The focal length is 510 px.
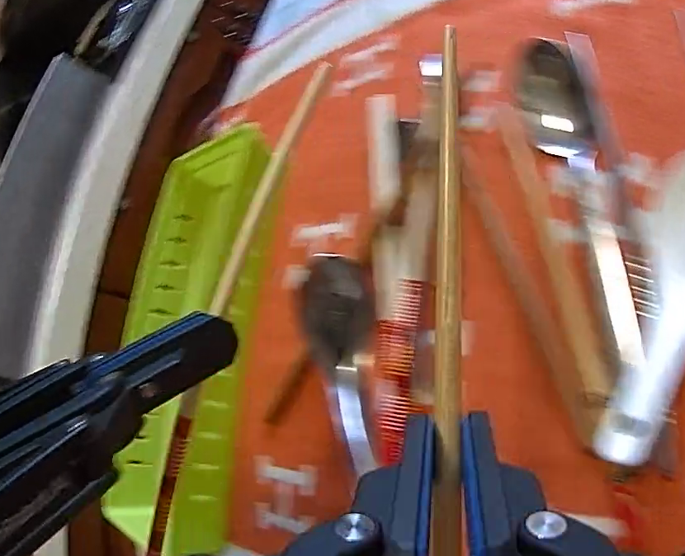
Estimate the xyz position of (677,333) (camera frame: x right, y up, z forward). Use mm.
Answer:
(115, -19, 147)

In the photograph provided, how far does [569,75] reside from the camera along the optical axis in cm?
20.7

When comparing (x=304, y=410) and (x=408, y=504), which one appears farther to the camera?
(x=304, y=410)

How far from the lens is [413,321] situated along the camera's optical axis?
0.780ft

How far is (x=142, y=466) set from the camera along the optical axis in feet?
1.193

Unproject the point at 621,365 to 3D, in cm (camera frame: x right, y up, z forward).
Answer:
(10.4, -3.3, 16.7)

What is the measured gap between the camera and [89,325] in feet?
1.483

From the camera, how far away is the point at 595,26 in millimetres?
224

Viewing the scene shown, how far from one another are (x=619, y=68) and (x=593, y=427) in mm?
173

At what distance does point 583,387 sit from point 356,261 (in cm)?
14.1

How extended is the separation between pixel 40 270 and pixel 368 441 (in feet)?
1.329

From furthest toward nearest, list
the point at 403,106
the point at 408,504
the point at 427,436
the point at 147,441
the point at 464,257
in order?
1. the point at 147,441
2. the point at 403,106
3. the point at 464,257
4. the point at 427,436
5. the point at 408,504

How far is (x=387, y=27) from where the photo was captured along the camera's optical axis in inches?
13.79

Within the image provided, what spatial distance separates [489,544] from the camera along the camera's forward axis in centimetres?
7.2

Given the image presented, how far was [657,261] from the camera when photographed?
0.165 metres

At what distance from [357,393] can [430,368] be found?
0.043 meters

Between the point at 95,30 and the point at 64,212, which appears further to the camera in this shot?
the point at 95,30

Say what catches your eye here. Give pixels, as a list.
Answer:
- darker chopstick (448, 223)
